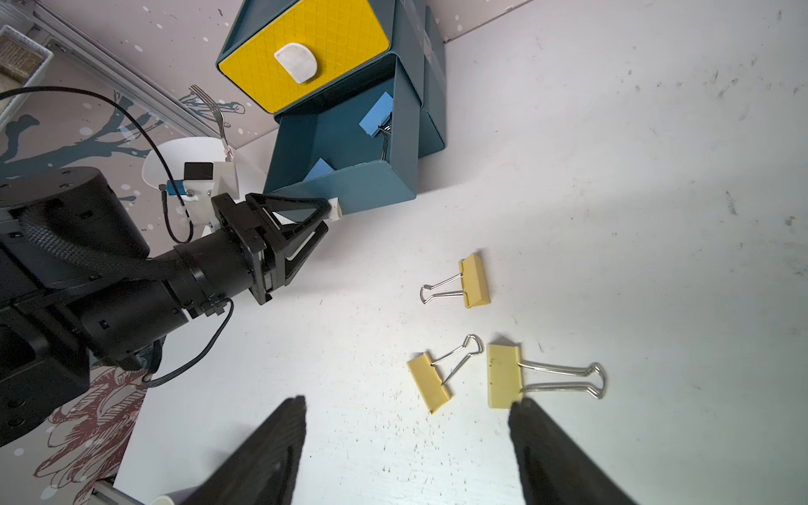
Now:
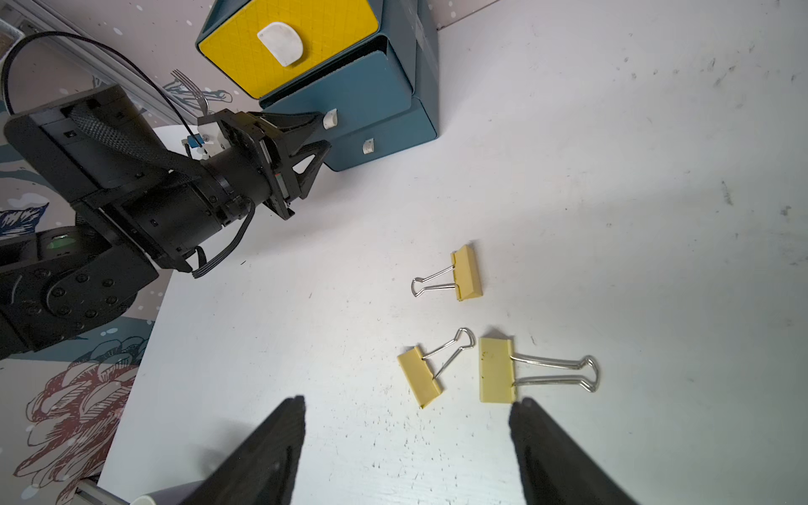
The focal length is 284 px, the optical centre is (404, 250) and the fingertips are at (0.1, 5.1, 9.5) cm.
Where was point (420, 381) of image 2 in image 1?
[430, 387]
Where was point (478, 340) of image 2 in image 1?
[486, 346]
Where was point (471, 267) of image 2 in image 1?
[478, 275]
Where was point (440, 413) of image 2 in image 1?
[449, 418]
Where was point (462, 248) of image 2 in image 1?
[470, 256]
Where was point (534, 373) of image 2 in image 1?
[542, 380]
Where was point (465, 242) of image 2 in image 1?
[472, 250]
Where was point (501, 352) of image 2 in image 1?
[508, 358]
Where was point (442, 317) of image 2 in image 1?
[450, 324]
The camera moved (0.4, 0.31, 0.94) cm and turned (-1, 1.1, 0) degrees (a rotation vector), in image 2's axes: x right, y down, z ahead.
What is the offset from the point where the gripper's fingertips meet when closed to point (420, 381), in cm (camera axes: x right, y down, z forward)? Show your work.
Same point in image 1: (430, 387)
Lens distortion: small
With the camera's turn undone = (430, 387) rotated by (1, -1.1, 0) degrees = (424, 381)
Disparity in x = 424 − 420 = 4 px, too small to triangulate
Depth ≈ 28.8 cm
Right of the camera ≈ 1.6 cm
Down from the camera ≈ 12.5 cm
Offset = (right, down, depth) − fingertips = (1.6, 12.5, 28.8) − (0.1, 5.1, 9.5) = (1.5, 7.4, 19.3) cm
Between the fingers? no
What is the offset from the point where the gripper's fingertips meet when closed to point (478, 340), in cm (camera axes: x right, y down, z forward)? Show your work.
Same point in image 1: (486, 346)
Lens distortion: small
With the camera's turn undone = (486, 346) rotated by (1, -1.1, 0) degrees = (480, 340)
Disparity in x = 480 − 478 = 2 px, too small to triangulate
Depth ≈ 26.8 cm
Right of the camera ≈ 7.0 cm
Down from the camera ≈ 7.9 cm
Offset = (right, down, depth) − fingertips = (7.0, 7.9, 26.8) − (0.1, 5.1, 9.5) = (6.9, 2.8, 17.3) cm
Between the fingers? no
